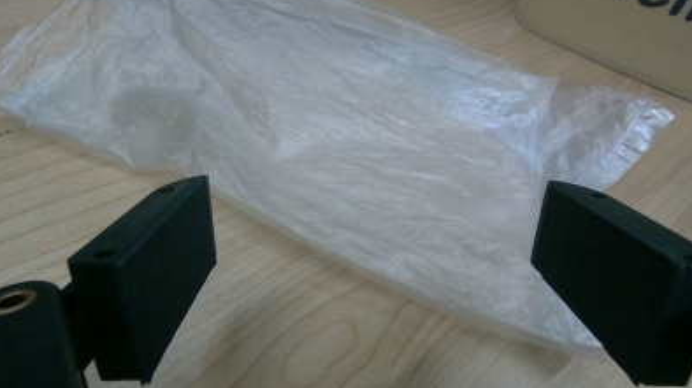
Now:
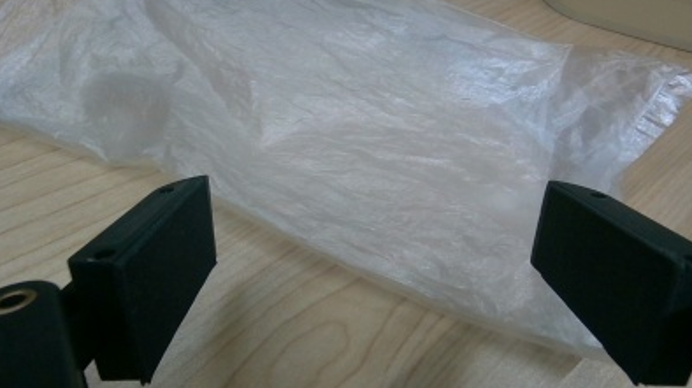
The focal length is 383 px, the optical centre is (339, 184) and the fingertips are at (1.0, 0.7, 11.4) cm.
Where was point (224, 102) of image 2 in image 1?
[243, 117]
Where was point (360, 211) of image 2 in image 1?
[369, 219]
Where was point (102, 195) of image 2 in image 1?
[127, 199]
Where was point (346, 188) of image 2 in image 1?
[356, 199]
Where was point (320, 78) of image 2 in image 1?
[332, 99]
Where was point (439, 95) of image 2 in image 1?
[440, 119]
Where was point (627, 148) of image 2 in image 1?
[609, 171]
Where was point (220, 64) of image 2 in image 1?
[241, 82]
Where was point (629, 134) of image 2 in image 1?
[610, 158]
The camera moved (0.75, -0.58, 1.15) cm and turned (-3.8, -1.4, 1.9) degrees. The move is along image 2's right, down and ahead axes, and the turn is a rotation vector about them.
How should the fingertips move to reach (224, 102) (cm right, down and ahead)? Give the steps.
Match in image 1: (243, 117)
Lens distortion: small
With the camera's turn undone = (243, 117) rotated by (3.8, 1.4, -1.9) degrees = (249, 94)
Parallax in x = 249 - 224 = 25 px
Pixels from centre = 249 - 339 = -90 px
Depth = (focal length * move right - pixels from centre * move ahead) / parallax = (383 * 0.75 - (-90) * 1.15) / 25 = (287.25 - (-103.5)) / 25 = 390.75 / 25 = 15.6 cm
Right of the camera = (x - centre x) * depth / focal length = (224 - 339) * 15.6 / 383 = -4.7 cm
Down from the camera = (y - centre y) * depth / focal length = (102 - 184) * 15.6 / 383 = -3.3 cm
From the fingertips = (right, down, depth) - fingertips = (-4.7, -3.3, 15.6) - (1.0, 0.7, 11.4) = (-5.7, -4.0, 4.2) cm
Between the fingers? no
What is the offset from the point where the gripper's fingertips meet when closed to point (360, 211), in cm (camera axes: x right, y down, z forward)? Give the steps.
Match in image 1: (369, 219)
Lens distortion: small
With the camera's turn undone = (369, 219) rotated by (3.8, 1.4, -1.9) degrees = (379, 192)
Parallax in x = 379 - 360 = 19 px
Pixels from centre = 379 - 339 = 40 px
Depth = (focal length * move right - pixels from centre * move ahead) / parallax = (383 * 0.75 - 40 * 1.15) / 19 = (287.25 - 46) / 19 = 241.25 / 19 = 12.7 cm
Right of the camera = (x - centre x) * depth / focal length = (360 - 339) * 12.7 / 383 = 0.7 cm
Down from the camera = (y - centre y) * depth / focal length = (211 - 184) * 12.7 / 383 = 0.9 cm
From the fingertips = (right, down, depth) - fingertips = (0.7, 0.9, 12.7) - (1.0, 0.7, 11.4) = (-0.3, 0.2, 1.3) cm
Between the fingers? maybe
